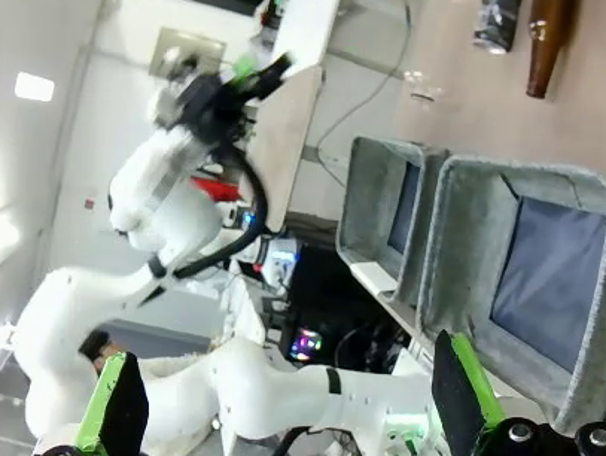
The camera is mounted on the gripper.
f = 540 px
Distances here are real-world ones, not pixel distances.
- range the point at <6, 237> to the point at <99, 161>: 214.1cm.
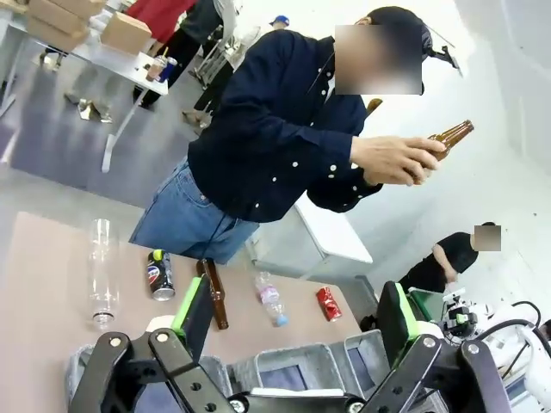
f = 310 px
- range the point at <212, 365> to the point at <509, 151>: 360.9cm.
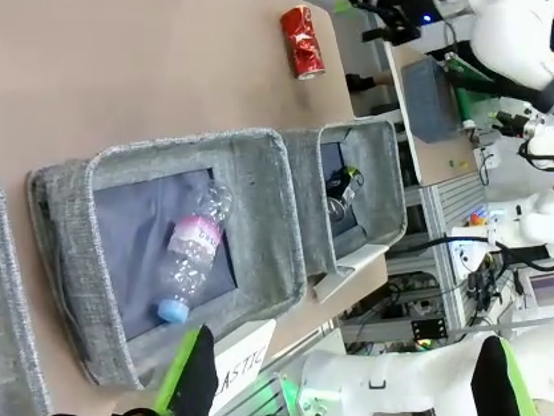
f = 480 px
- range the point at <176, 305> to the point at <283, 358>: 46.5cm.
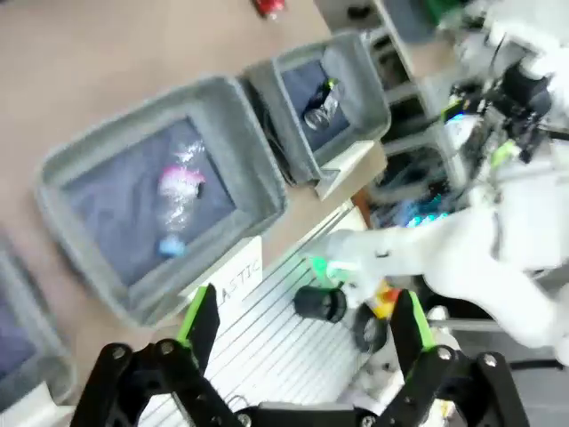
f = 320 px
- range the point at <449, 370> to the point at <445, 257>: 52.0cm.
